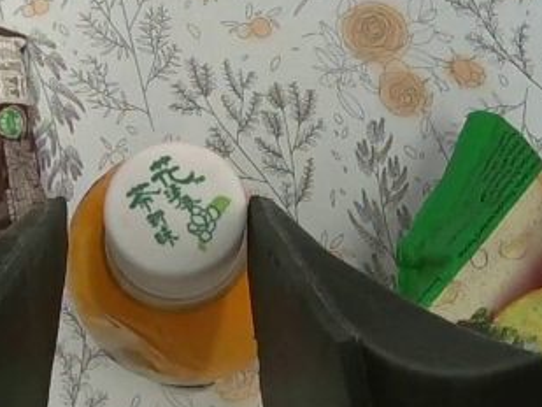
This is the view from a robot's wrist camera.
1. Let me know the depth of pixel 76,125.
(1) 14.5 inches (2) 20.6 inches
1
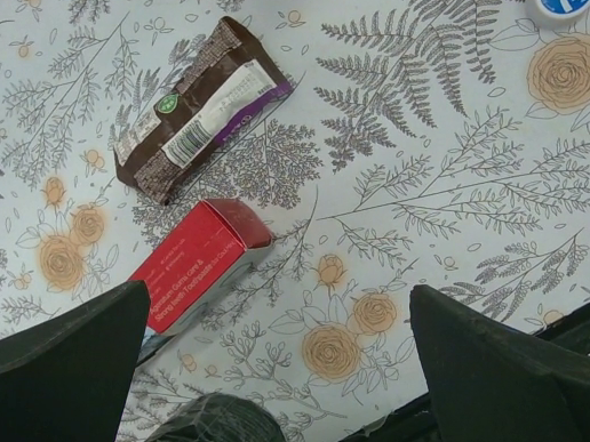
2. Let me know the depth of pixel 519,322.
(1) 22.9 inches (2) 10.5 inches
2
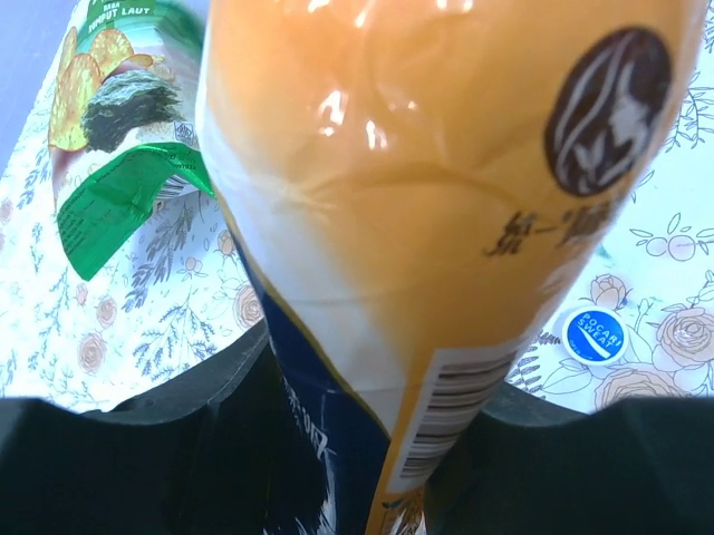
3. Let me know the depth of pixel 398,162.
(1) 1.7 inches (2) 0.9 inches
1
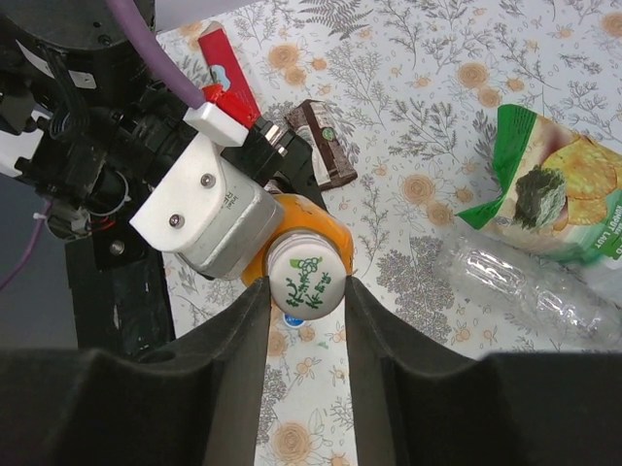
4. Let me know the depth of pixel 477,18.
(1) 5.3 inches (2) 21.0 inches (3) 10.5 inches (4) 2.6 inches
2
